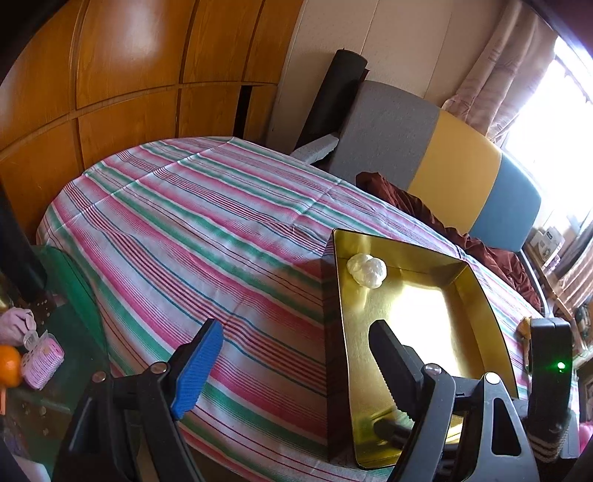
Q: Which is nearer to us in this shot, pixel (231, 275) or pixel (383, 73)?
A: pixel (231, 275)
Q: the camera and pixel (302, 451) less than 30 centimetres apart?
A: yes
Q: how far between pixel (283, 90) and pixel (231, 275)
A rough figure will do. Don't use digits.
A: one hundred thirty-one centimetres
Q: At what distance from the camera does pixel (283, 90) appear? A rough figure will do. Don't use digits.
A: one hundred eight centimetres
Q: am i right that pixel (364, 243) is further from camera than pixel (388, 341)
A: yes
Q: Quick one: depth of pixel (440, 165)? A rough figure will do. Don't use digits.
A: seventy-nine centimetres
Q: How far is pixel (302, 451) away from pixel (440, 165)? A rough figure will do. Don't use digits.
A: one hundred seven centimetres
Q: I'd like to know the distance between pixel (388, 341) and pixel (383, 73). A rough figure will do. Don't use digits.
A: one hundred thirty-one centimetres
